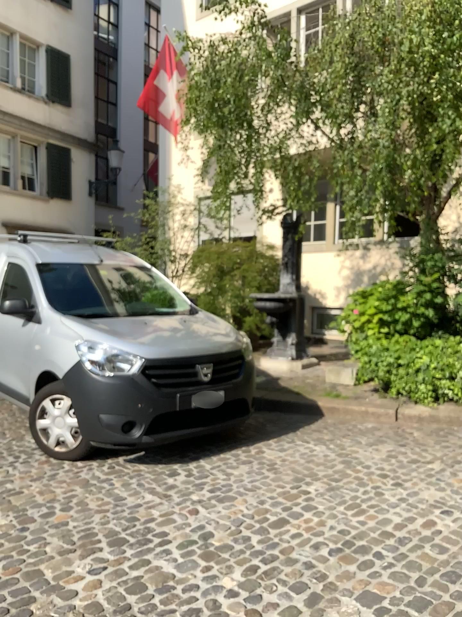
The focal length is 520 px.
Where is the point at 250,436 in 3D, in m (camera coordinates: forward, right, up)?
(4.37, 0.15, -1.10)

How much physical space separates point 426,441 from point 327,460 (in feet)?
3.40

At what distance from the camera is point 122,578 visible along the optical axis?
2320mm

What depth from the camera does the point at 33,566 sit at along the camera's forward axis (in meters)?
2.44

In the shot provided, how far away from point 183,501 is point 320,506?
2.66 ft

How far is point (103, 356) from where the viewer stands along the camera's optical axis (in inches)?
148

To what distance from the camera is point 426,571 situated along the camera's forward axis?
92.7 inches

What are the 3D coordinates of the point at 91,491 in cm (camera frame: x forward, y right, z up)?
(322, -88, -115)

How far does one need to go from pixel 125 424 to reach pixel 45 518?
880mm

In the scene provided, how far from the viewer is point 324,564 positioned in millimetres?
2414

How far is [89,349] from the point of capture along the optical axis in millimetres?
3727

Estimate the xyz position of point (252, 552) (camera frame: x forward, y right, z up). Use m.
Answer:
(2.52, 0.10, -1.20)

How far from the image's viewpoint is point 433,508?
298cm

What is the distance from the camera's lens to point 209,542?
2.62 m

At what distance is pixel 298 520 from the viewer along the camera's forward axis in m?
2.83
